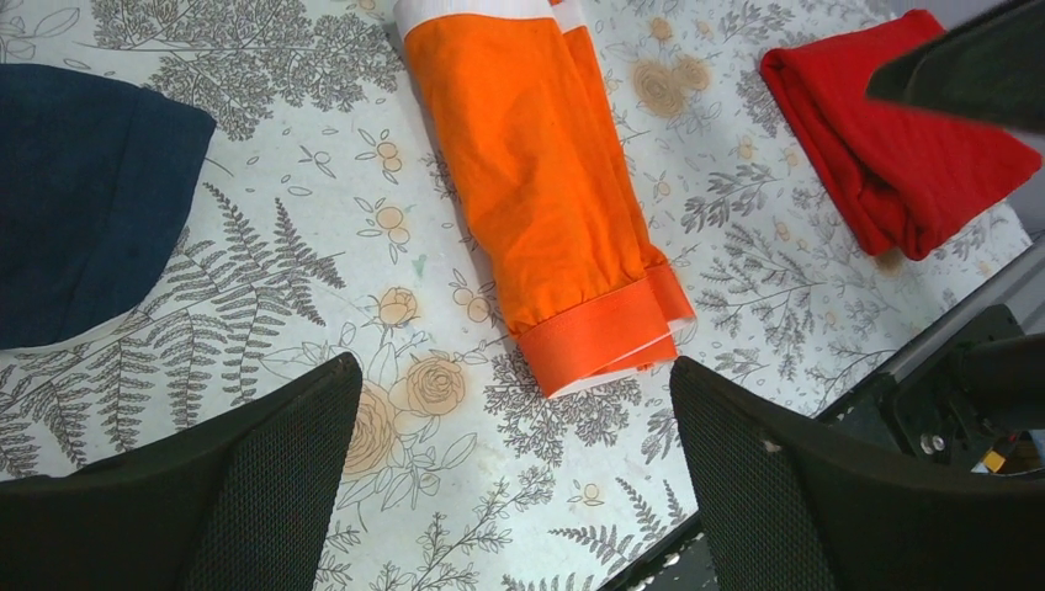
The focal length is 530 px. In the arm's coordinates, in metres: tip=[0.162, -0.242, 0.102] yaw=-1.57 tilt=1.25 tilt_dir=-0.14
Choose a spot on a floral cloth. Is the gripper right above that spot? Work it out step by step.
Floral cloth: pixel (328, 264)
Spot straight below the gripper: (433, 413)
Gap right in the picture ≈ -0.051 m
Gap up in the picture ≈ 0.062 m
Picture right, in the arm's axes = (cos(yaw), sin(yaw)) = (cos(-1.57), sin(-1.57)) = (0.001, -1.000)
Picture up, in the arm's axes = (-sin(yaw), cos(yaw)) = (1.000, 0.001)
Move = gap right · picture right + gap up · picture up = -0.051 · (0.001, -1.000) + 0.062 · (1.000, 0.001) = (0.062, 0.051) m
Target = tip + move = (0.162, -0.242) + (0.062, 0.051) = (0.224, -0.191) m
Distance to move = √(0.062² + 0.051²) = 0.080 m
Lined up (within 0.02 m)? 0.080 ≥ 0.02, so no
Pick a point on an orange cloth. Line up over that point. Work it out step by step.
Orange cloth: pixel (553, 216)
Spot straight below the gripper: (433, 413)
Gap right in the picture ≈ 0.044 m
Gap up in the picture ≈ 0.090 m
Picture right, in the arm's axes = (cos(yaw), sin(yaw)) = (cos(-1.57), sin(-1.57)) = (0.001, -1.000)
Picture up, in the arm's axes = (-sin(yaw), cos(yaw)) = (1.000, 0.001)
Move = gap right · picture right + gap up · picture up = 0.044 · (0.001, -1.000) + 0.090 · (1.000, 0.001) = (0.090, -0.044) m
Target = tip + move = (0.162, -0.242) + (0.090, -0.044) = (0.252, -0.286) m
Distance to move = √(0.090² + (-0.044)²) = 0.100 m
Lined up to begin with (within 0.02 m)? 0.100 ≥ 0.02, so no
